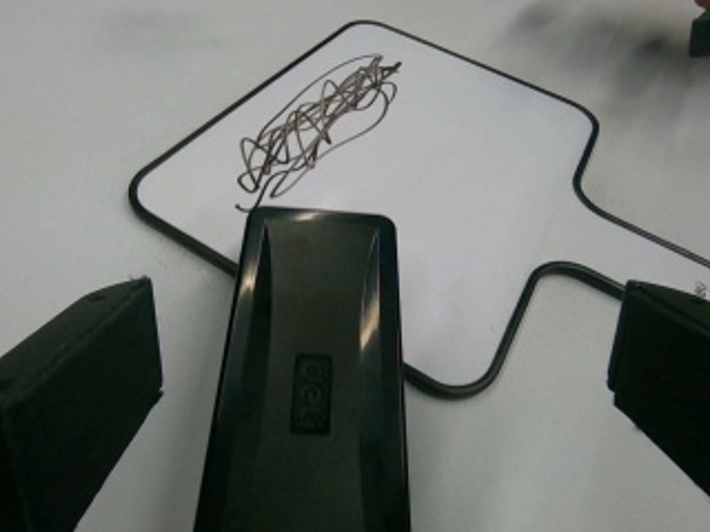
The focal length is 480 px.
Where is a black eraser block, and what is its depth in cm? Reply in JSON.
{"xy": [307, 442], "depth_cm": 12.1}
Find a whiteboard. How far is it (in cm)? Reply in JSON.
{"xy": [389, 129], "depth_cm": 24.4}
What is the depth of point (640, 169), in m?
0.254
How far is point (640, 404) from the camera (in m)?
0.085
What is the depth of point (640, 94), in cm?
30.3
